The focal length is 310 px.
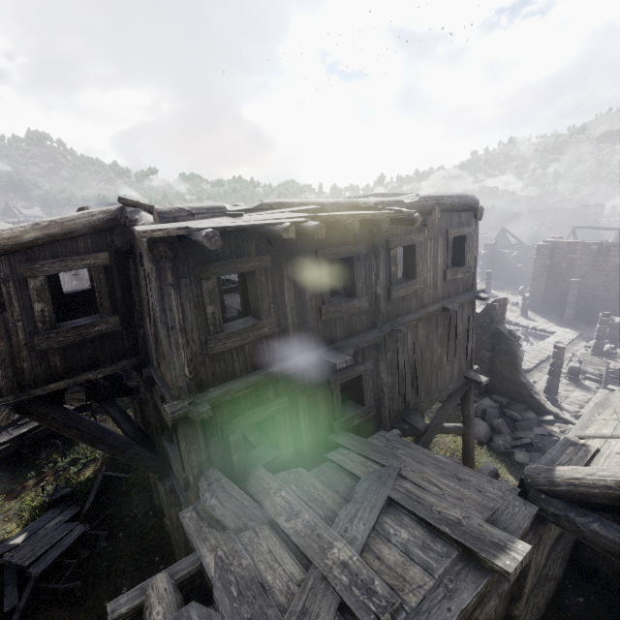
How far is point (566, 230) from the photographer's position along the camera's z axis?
252 ft

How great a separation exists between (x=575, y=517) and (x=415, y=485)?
200 cm

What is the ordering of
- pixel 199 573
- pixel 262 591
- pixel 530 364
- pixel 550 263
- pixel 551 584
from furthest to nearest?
pixel 550 263 → pixel 530 364 → pixel 551 584 → pixel 199 573 → pixel 262 591

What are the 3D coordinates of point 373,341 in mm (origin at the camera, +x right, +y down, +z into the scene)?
(1485, 737, 7254)

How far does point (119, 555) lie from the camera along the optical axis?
867cm

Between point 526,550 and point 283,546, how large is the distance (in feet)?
9.40

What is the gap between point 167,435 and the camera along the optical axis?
652 centimetres

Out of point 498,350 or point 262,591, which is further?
point 498,350

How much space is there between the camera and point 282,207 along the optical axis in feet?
17.9

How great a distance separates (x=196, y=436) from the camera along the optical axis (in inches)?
199

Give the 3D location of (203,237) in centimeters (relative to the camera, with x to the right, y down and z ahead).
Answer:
(-123, -83, 358)

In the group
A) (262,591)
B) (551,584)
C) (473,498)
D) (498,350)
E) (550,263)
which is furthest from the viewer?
(550,263)

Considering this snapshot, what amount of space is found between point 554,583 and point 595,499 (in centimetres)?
638

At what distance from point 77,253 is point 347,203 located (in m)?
5.21

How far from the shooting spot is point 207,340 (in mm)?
4945

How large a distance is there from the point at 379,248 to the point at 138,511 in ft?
36.1

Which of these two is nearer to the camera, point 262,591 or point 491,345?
point 262,591

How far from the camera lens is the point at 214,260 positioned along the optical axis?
4.93 metres

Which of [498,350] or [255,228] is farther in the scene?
[498,350]

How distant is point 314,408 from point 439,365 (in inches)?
187

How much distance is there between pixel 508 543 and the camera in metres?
3.56

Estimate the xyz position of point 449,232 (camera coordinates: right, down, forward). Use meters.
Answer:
(3.81, -2.12, 8.43)

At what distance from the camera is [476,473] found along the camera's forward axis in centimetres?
497
